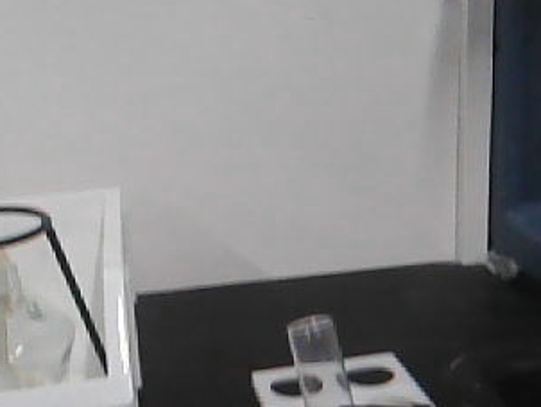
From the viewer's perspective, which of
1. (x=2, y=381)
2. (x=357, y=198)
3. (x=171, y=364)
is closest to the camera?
(x=2, y=381)

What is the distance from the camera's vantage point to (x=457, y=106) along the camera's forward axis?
0.757 metres

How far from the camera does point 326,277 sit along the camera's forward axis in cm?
77.0

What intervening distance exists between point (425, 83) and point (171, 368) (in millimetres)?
322

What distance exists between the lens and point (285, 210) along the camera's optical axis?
0.762 metres

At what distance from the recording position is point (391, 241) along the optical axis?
30.83 inches

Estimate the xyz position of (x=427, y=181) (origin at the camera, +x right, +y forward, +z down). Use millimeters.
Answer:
(137, 773, -19)

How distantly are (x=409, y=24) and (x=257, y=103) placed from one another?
14.2 cm

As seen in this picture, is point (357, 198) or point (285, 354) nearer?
point (285, 354)

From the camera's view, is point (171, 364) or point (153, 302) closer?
point (171, 364)

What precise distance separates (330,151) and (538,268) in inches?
7.75

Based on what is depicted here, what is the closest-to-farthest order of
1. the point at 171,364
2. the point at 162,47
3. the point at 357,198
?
the point at 171,364 < the point at 162,47 < the point at 357,198

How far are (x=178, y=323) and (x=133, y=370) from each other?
18.7cm

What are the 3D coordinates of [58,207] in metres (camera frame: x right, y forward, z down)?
(-0.156, 0.664, 0.003)

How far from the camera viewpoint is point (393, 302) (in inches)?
27.96

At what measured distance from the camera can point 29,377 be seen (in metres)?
0.557

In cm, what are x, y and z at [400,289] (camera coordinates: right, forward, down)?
(10.8, 73.3, 7.2)

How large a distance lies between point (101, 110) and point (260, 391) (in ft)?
1.235

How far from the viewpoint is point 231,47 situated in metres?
0.717

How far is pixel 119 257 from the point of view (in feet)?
1.711

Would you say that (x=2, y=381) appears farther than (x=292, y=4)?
No

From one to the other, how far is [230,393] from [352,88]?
28.8 centimetres

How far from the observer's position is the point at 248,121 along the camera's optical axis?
2.414 ft
